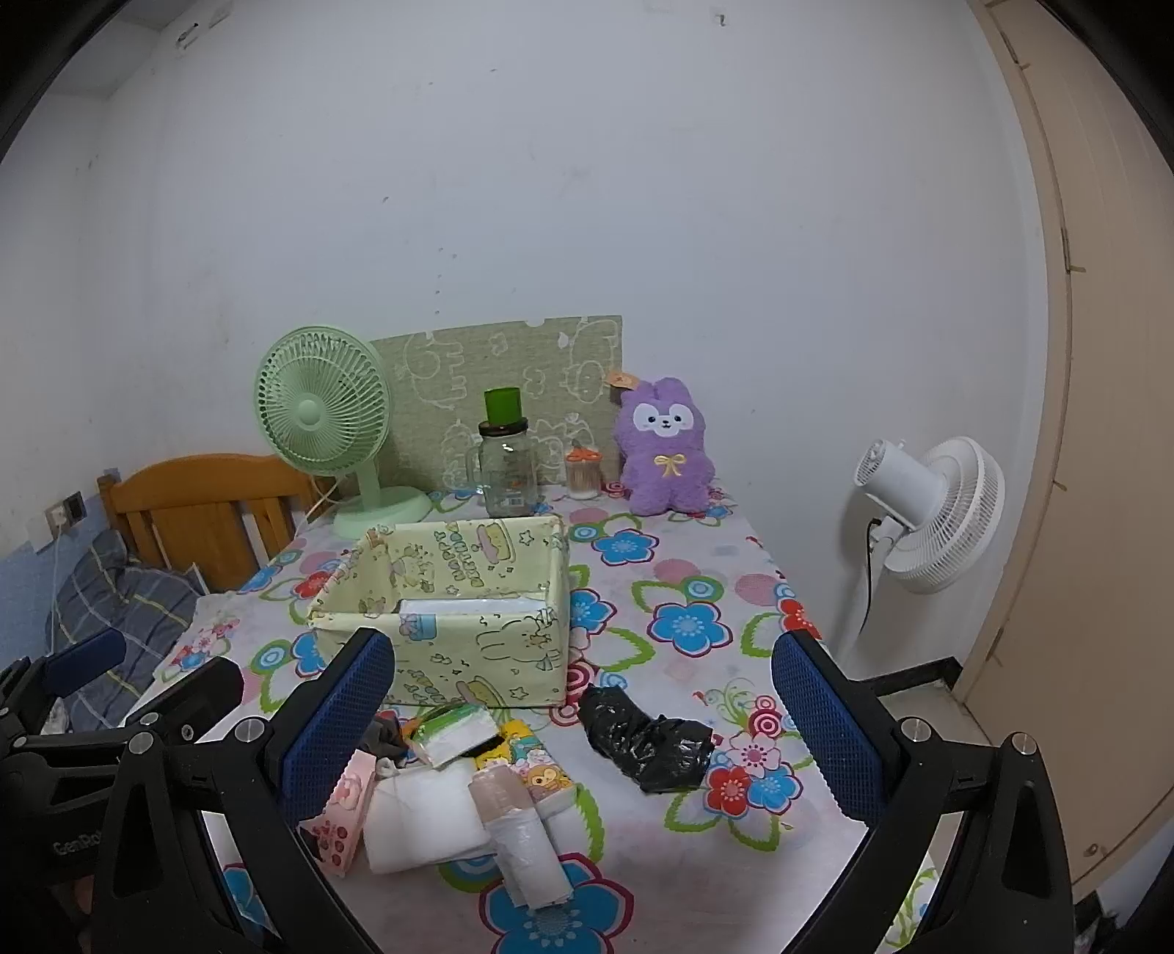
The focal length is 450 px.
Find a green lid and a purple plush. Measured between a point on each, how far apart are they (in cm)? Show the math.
Green lid: at (503, 402), depth ≈ 61.2 cm
Purple plush: at (658, 432), depth ≈ 64.6 cm
Difference across the image ≈ 22.3 cm
Depth difference = 64.6 - 61.2 = 3.4 cm
Straight-line distance = √(difference across the image² + depth difference²) = √(22.3² + 3.4²) = 22.6 cm
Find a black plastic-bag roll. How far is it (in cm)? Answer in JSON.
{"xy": [662, 753], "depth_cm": 24.8}
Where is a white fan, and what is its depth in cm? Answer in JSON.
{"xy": [943, 501], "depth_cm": 56.9}
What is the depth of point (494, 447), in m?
0.630
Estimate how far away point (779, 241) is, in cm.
62.4
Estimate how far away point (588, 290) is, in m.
0.670
